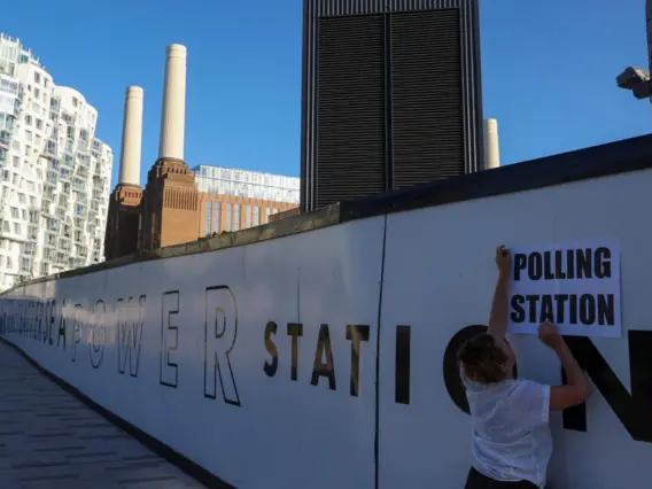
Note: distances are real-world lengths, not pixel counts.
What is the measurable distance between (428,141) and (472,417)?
6.12 m

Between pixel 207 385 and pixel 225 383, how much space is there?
1.44ft

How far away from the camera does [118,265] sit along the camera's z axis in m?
9.00

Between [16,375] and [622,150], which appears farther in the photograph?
[16,375]

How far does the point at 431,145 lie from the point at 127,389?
16.9 ft

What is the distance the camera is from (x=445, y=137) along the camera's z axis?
8348 mm

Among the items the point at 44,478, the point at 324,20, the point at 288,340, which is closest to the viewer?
the point at 288,340

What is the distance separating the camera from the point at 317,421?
411cm

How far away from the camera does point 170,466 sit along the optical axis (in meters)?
6.41

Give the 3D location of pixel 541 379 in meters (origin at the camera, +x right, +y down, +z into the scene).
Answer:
(0.92, 0.58, 2.66)

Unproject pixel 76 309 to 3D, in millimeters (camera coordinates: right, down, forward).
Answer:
(-4600, 1194, 11472)

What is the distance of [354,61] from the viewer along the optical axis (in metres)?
8.76

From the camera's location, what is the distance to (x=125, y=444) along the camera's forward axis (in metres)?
7.40

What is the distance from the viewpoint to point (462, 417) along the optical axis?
9.90ft

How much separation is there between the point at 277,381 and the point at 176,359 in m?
2.31

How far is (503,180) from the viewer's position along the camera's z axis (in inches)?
115

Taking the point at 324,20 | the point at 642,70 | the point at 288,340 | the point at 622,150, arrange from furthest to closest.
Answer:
1. the point at 642,70
2. the point at 324,20
3. the point at 288,340
4. the point at 622,150

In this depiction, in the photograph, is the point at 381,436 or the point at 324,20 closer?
the point at 381,436

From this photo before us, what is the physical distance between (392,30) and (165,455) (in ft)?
21.0

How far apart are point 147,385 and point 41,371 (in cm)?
900

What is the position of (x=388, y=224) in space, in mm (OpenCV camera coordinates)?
(369, -119, 3654)

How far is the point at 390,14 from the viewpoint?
8.95 meters

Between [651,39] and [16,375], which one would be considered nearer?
[651,39]
